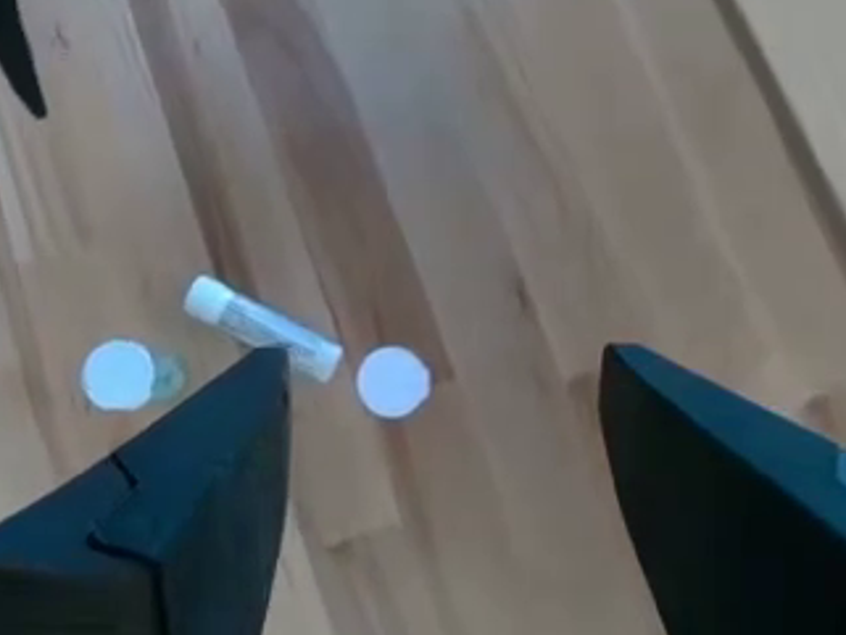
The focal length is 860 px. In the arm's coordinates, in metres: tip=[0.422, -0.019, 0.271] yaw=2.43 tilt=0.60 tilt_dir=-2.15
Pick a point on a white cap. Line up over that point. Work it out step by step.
White cap: pixel (394, 378)
Spot straight below the gripper: (457, 420)
Gap right in the picture: about -0.023 m
Gap up in the picture: about 0.014 m
Picture right, in the arm's axes = (cos(yaw), sin(yaw)) = (cos(2.43), sin(2.43)) = (-0.757, 0.653)
Picture up, in the arm's axes = (-sin(yaw), cos(yaw)) = (-0.653, -0.757)
Move = gap right * picture right + gap up * picture up = -0.023 * (-0.757, 0.653) + 0.014 * (-0.653, -0.757) = (0.008, -0.026) m
New position = tip + move = (0.422, -0.019) + (0.008, -0.026) = (0.430, -0.045) m
Distance to move = sqrt(0.008^2 + (-0.026)^2) = 0.027 m
Lined up already (within 0.02 m)? 0.027 >= 0.02, so no
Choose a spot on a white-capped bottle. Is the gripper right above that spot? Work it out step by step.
White-capped bottle: pixel (217, 306)
Spot straight below the gripper: (457, 420)
Gap right in the picture: about -0.108 m
Gap up in the picture: about 0.050 m
Picture right, in the arm's axes = (cos(yaw), sin(yaw)) = (cos(2.43), sin(2.43)) = (-0.757, 0.653)
Picture up, in the arm's axes = (-sin(yaw), cos(yaw)) = (-0.653, -0.757)
Move = gap right * picture right + gap up * picture up = -0.108 * (-0.757, 0.653) + 0.050 * (-0.653, -0.757) = (0.049, -0.108) m
New position = tip + move = (0.422, -0.019) + (0.049, -0.108) = (0.471, -0.127) m
Distance to move = sqrt(0.049^2 + (-0.108)^2) = 0.119 m
Lined up (within 0.02 m)? 0.119 >= 0.02, so no
